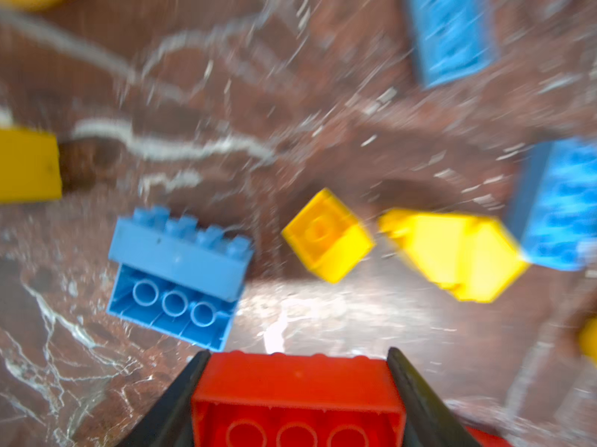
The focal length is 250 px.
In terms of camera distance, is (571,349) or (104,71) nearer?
(104,71)

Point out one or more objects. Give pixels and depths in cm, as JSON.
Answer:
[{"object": "red lego", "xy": [297, 390], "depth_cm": 6.9}, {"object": "tipped blue lego", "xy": [176, 271], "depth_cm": 12.2}]

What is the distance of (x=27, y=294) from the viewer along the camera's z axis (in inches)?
6.01

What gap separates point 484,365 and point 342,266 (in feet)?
0.418

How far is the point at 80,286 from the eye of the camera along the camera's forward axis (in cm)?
15.3

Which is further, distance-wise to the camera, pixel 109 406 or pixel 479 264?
pixel 109 406

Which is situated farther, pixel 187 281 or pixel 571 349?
pixel 571 349

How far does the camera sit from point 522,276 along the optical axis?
164mm

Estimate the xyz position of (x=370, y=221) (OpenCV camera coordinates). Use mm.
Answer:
(45, -1, 155)

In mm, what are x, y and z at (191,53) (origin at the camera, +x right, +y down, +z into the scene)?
(-60, -89, 139)

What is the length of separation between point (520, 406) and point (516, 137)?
6.78 inches

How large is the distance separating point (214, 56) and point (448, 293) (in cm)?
19.6

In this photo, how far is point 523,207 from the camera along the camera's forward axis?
147 mm

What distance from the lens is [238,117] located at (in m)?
0.144

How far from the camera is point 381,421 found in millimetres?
68

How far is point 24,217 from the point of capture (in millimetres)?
147

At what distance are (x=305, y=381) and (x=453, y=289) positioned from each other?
10.5 cm

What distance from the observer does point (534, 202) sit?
141 mm
